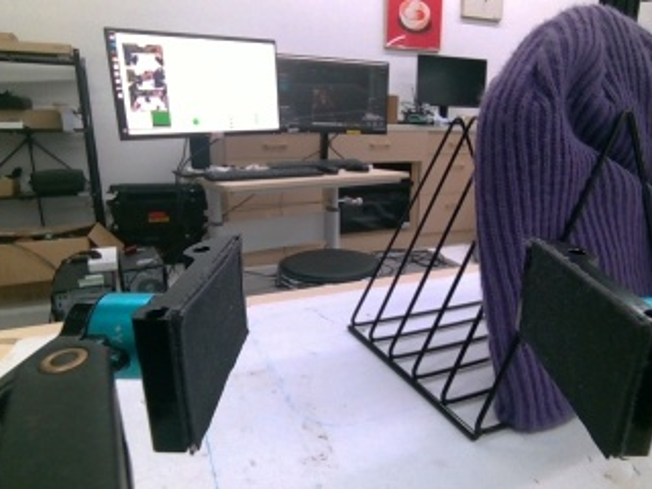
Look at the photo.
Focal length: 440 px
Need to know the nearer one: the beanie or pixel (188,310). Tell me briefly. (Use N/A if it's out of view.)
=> Comparing the beanie and pixel (188,310), the smaller distance from the camera belongs to pixel (188,310).
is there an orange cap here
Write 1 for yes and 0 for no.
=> 0
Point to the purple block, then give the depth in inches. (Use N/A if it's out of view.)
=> N/A
